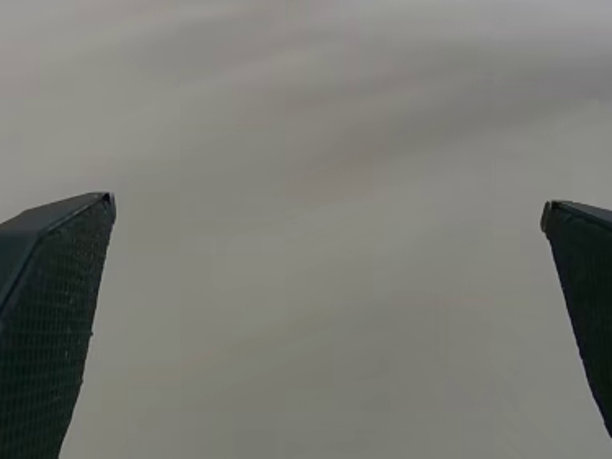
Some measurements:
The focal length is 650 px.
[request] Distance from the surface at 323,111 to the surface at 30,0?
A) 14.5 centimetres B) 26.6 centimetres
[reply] B
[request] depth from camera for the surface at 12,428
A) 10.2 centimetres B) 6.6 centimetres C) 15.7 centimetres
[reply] B
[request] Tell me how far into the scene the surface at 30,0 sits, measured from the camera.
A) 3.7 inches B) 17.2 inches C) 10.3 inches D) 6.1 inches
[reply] B
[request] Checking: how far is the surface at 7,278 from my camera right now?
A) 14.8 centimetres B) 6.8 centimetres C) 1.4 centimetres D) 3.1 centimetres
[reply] B
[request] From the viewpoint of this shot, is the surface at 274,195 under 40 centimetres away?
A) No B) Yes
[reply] B
